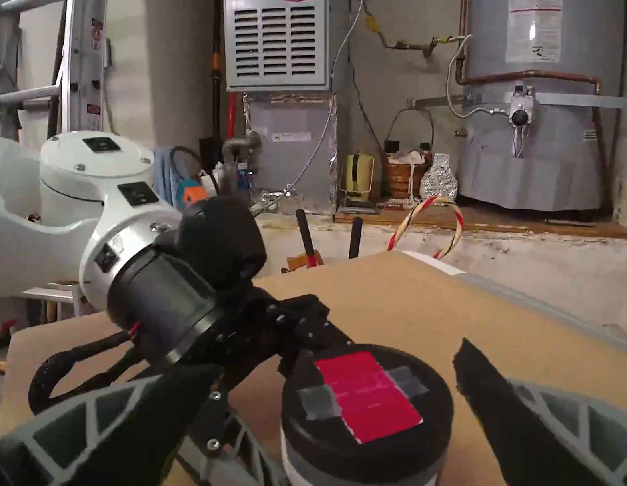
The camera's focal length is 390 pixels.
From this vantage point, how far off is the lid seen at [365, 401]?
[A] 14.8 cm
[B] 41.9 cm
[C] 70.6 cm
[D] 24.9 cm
A
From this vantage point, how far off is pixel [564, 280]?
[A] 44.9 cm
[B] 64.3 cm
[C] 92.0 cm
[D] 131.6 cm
D
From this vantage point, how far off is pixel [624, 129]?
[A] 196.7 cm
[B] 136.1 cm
B
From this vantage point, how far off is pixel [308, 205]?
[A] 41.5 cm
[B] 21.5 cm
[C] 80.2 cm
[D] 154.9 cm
D
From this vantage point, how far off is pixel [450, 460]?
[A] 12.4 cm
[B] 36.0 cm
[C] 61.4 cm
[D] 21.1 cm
D
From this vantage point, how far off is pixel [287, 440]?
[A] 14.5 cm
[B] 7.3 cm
A
